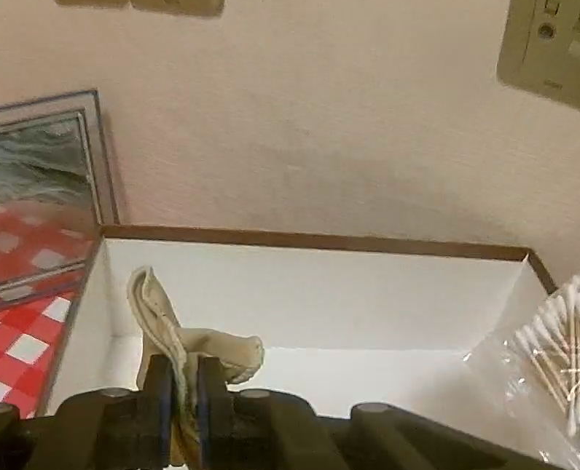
Operator: Am I right that the point at column 382, row 10 is closer to the camera than the point at column 54, row 89, or not?
Robot: Yes.
Operator: What's the camera's distance to the point at column 182, row 150 (cm)? A rough figure will do.
Robot: Around 47 cm.
Operator: how far away is the point at column 377, row 297 from the camera in this shot
Use cm. A rough figure will do.
Robot: Around 43 cm.
Operator: How long would a straight line from the point at column 379, row 204 to the point at column 54, row 89 be (cm)? A rough figure will do.
Robot: Around 33 cm.
Operator: the camera and the point at column 25, row 114 less than 20 cm apart?
Robot: No.
Operator: What is the distance between the camera and the point at column 522, row 119 (cm)? A rough figure will do.
Robot: Around 37 cm.
